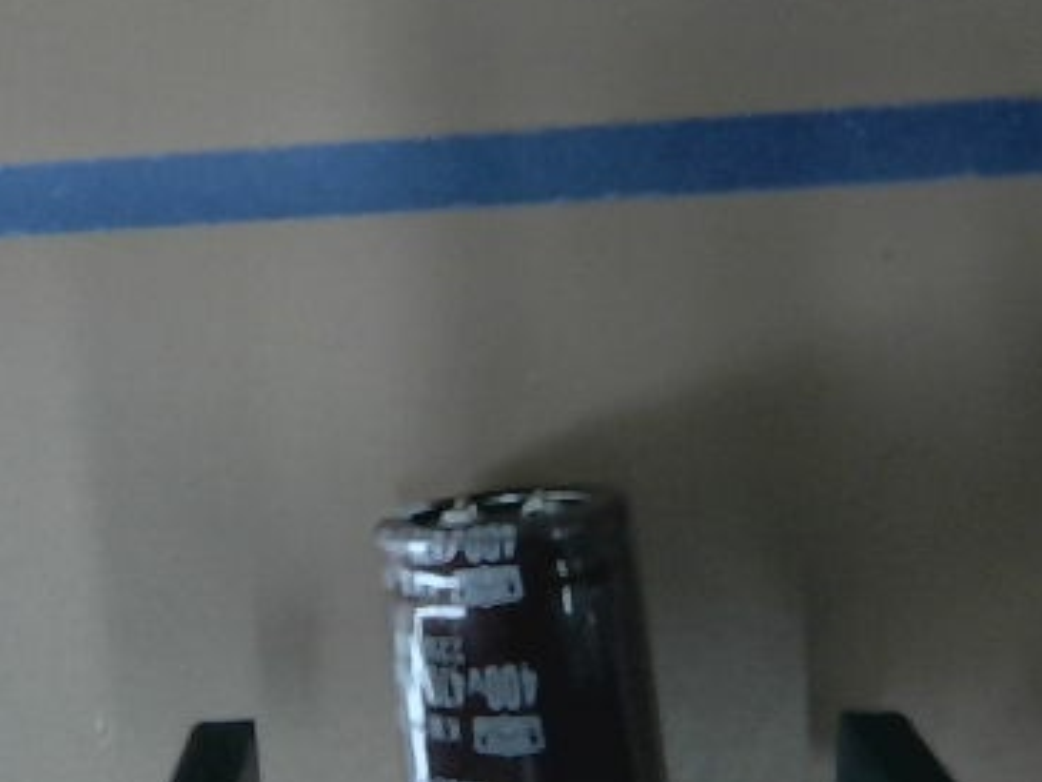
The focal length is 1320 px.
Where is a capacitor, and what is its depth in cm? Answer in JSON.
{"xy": [529, 714], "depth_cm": 14.3}
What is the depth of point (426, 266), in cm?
17.5
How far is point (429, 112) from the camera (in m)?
0.175
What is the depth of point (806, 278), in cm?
16.8
